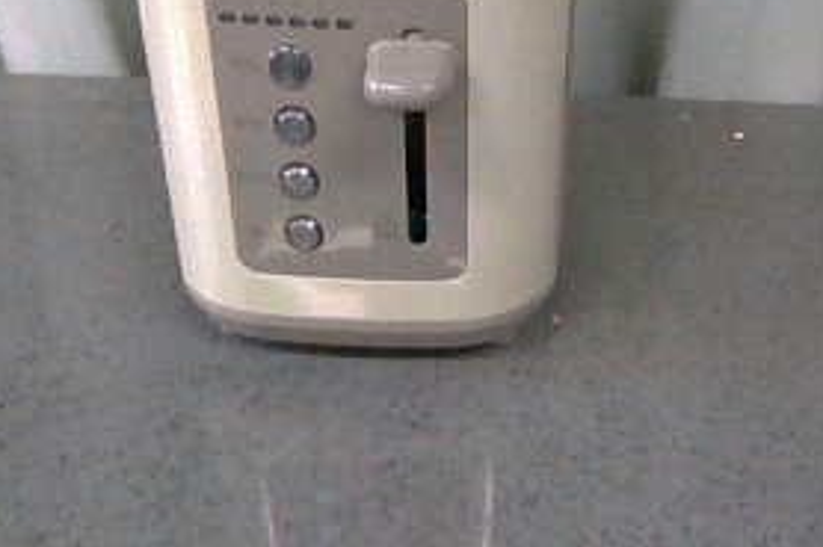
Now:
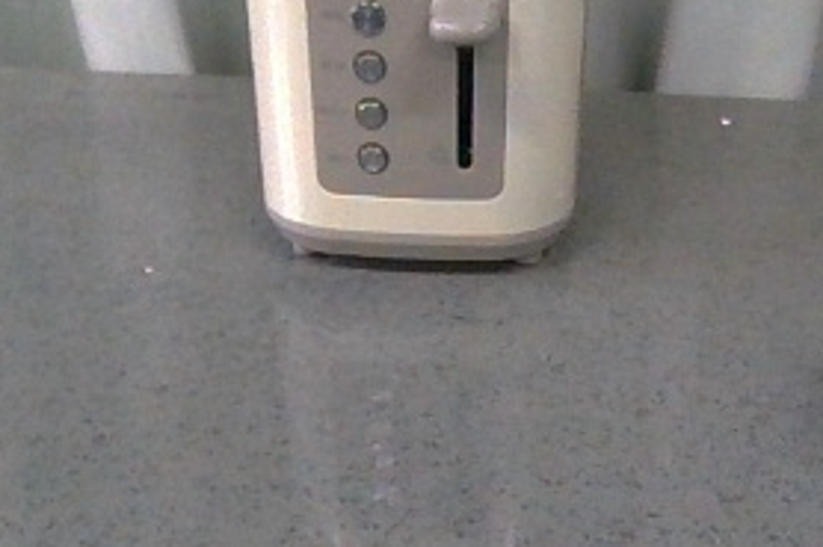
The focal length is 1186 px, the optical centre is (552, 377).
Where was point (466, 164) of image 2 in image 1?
[419, 239]
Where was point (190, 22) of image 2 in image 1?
[118, 15]
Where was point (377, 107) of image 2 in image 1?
[306, 174]
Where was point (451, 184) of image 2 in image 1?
[402, 262]
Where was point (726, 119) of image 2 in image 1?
[740, 133]
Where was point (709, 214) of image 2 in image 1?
[718, 265]
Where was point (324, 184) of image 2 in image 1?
[246, 262]
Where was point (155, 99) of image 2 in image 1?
[76, 111]
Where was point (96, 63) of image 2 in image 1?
[12, 64]
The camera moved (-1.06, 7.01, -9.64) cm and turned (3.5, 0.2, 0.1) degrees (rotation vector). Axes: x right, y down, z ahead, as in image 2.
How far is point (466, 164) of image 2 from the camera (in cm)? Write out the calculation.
In image 1: (419, 239)
Lens distortion: small
Without the rotation = (419, 239) rotated by (-3.5, -0.2, -0.1) degrees = (415, 312)
Disparity in y = 312 - 164 = 148 px
Pixels from centre = 312 - 377 = -65 px
Depth = (focal length · move down - pixels from centre · move ahead) / disparity = (1186 · 7.01 - (-65) · (-9.64)) / 148 = (8313.86 - 626.6) / 148 = 7687.26 / 148 = 51.9 cm
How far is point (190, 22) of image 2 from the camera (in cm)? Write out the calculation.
In image 1: (118, 15)
Lens distortion: small
Without the rotation = (118, 15) rotated by (-3.5, -0.2, -0.1) degrees = (120, 93)
Disparity in y = 93 - 22 = 71 px
Pixels from centre = 93 - 377 = -284 px
Depth = (focal length · move down - pixels from centre · move ahead) / disparity = (1186 · 7.01 - (-284) · (-9.64)) / 71 = (8313.86 - 2737.76) / 71 = 5576.1 / 71 = 78.5 cm
